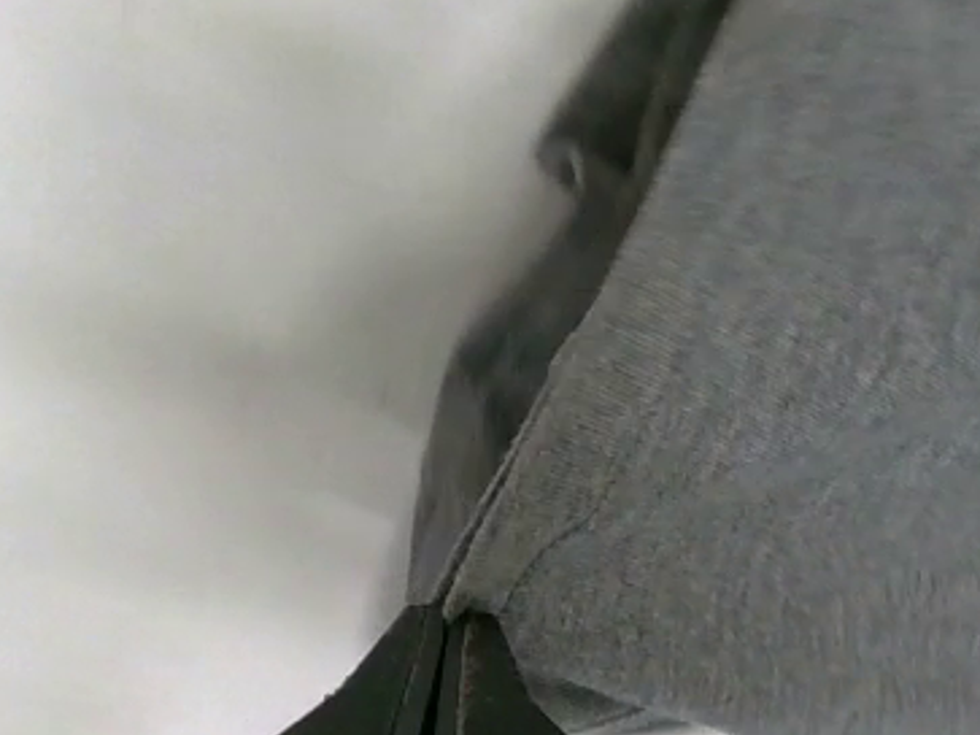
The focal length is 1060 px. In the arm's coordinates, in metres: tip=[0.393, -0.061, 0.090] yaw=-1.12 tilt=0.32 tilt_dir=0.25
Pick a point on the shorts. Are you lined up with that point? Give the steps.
Shorts: at (943, 344)
Where the gripper would land: (439, 390)
Offset right in the image ≈ 0.099 m
Offset up in the image ≈ 0.010 m
Image right, in the arm's axes = (cos(yaw), sin(yaw)) = (cos(-1.12), sin(-1.12)) = (0.436, -0.900)
Image up, in the arm's axes = (-sin(yaw), cos(yaw)) = (0.900, 0.436)
Move = offset right × image right + offset up × image up = 0.099 × (0.436, -0.900) + 0.010 × (0.900, 0.436) = (0.052, -0.085) m
Goal = tip + move = (0.393, -0.061) + (0.052, -0.085) = (0.445, -0.146) m
Distance to move = √(0.052² + (-0.085)²) = 0.100 m
Lined up (within 0.02 m)? 0.100 ≥ 0.02, so no
